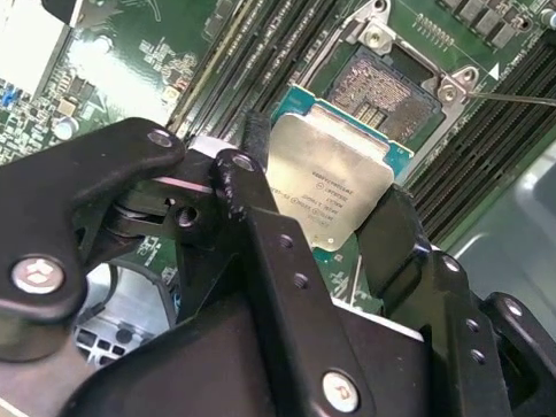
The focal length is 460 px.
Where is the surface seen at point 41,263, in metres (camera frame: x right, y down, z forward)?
(-0.032, 0.007, 0.063)

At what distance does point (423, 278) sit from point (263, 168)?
0.05m

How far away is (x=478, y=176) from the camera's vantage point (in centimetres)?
23.8

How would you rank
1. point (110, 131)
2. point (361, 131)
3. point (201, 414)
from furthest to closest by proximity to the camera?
point (361, 131) > point (110, 131) > point (201, 414)

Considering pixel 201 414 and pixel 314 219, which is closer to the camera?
pixel 201 414

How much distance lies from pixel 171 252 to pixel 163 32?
12.0cm

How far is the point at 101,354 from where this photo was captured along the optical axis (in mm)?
289

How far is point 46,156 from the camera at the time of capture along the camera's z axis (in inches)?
3.20

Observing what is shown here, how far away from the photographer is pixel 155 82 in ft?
0.70

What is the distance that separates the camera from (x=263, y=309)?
73 mm

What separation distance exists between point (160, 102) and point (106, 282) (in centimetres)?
12.8

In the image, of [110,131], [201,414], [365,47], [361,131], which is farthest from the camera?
[365,47]

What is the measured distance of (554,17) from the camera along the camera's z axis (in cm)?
19.6

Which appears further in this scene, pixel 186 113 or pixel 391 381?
pixel 186 113

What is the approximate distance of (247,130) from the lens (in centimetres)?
12.9

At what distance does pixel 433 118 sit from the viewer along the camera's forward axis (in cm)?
22.5

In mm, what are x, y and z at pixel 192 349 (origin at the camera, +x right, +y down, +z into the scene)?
(-12, 20, 65)

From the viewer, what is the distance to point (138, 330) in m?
0.31

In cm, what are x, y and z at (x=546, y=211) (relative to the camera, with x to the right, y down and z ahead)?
(13.4, 0.2, 22.2)

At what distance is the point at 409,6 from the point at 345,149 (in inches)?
4.00

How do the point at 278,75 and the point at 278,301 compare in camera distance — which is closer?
the point at 278,301

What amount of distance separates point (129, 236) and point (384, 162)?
3.17 inches

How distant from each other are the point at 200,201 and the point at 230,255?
20 mm
